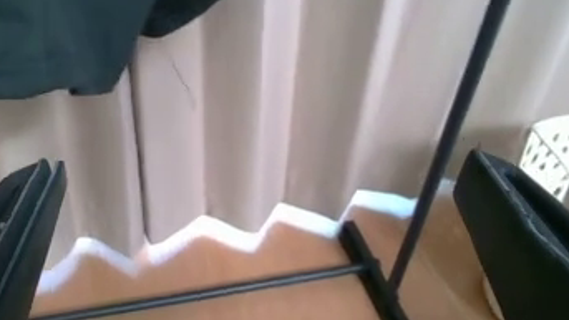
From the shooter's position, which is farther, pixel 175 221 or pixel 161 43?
pixel 175 221

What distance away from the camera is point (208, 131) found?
3.397 ft

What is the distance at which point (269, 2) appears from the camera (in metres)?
0.87

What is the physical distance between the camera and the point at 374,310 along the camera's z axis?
108.1cm

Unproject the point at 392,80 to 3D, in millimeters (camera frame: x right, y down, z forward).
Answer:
(213, -160, 1151)

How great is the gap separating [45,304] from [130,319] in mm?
171

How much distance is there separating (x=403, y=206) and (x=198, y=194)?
0.50 metres

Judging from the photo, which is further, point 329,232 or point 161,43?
point 329,232

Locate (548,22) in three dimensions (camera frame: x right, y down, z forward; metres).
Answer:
(0.491, -0.258, 1.108)

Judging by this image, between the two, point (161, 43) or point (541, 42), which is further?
point (541, 42)

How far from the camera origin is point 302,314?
1.05 metres

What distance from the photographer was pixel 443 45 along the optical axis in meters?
1.08

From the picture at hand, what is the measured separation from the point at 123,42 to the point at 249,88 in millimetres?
479

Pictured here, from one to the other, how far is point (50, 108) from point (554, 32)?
3.108ft

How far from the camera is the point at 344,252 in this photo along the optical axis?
1.20 meters

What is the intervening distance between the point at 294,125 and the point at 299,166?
0.347ft

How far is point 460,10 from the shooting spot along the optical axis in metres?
1.04

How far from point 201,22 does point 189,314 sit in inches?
21.20

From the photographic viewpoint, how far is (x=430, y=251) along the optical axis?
48.15 inches

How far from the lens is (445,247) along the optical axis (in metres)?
1.24

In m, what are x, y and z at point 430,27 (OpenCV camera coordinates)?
(0.266, -0.245, 1.068)
